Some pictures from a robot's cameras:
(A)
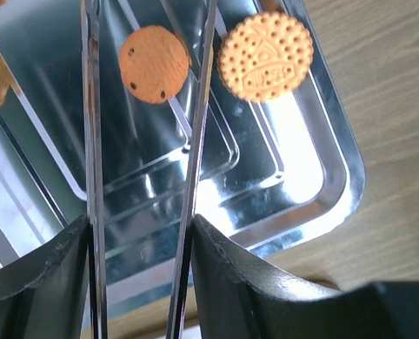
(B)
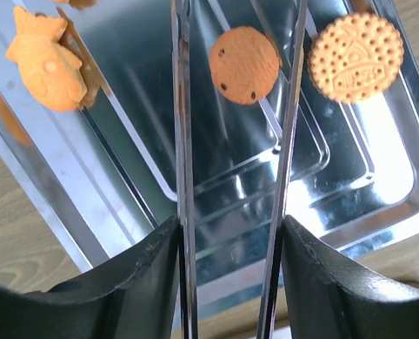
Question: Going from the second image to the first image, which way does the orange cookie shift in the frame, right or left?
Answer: left

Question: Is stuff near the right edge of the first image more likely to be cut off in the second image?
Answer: yes

